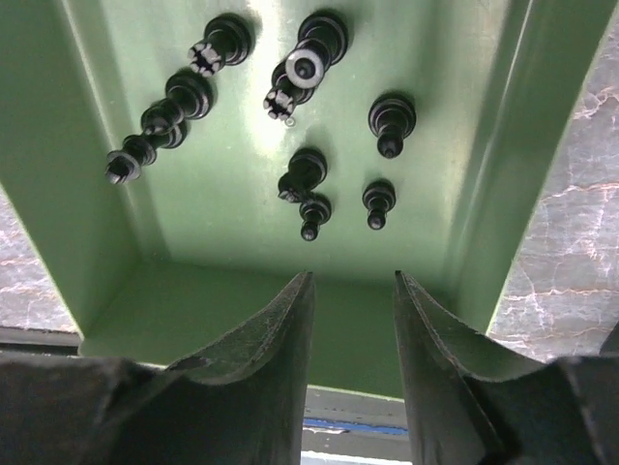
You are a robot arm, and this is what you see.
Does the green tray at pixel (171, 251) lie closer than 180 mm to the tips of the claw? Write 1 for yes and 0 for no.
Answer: 1
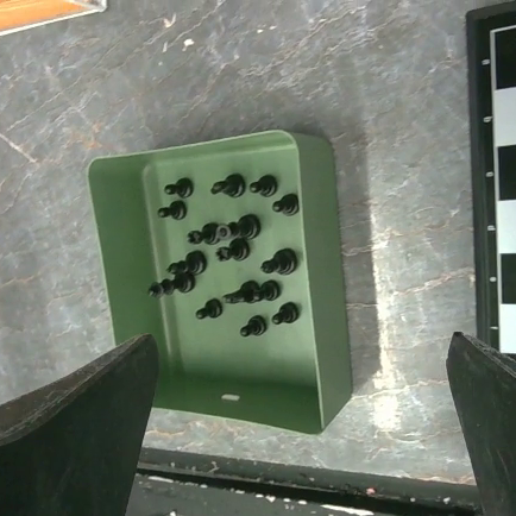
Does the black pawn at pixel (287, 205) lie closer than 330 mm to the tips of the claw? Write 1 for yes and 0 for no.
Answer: 1
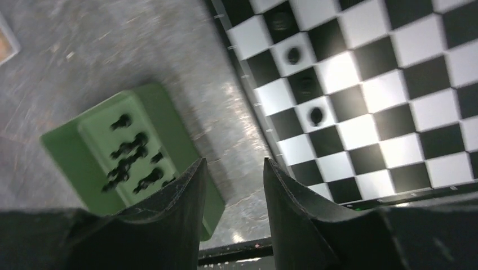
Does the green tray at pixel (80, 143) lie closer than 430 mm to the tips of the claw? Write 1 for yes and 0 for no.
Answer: 1
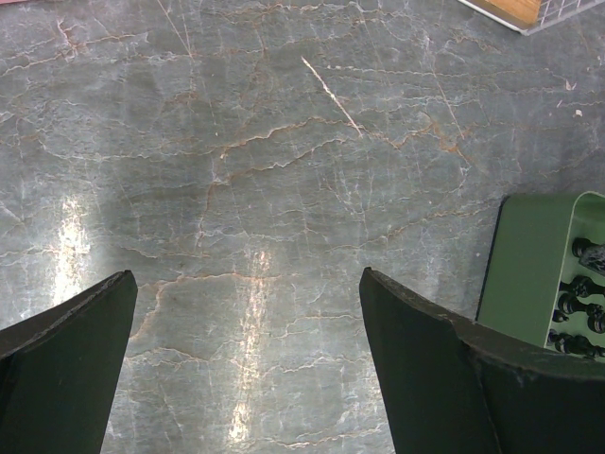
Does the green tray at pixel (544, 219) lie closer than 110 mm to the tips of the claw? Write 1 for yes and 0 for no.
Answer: 0
